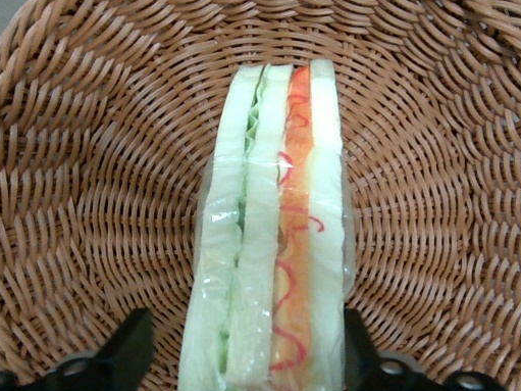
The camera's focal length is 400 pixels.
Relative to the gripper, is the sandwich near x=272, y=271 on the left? nope
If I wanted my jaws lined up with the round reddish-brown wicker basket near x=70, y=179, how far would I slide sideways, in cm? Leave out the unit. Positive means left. +10.0
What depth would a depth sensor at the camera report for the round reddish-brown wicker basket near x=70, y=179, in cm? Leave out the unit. 21.4
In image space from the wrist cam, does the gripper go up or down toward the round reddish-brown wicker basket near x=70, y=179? up
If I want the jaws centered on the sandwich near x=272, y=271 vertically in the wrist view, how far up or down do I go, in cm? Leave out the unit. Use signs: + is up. +3.4
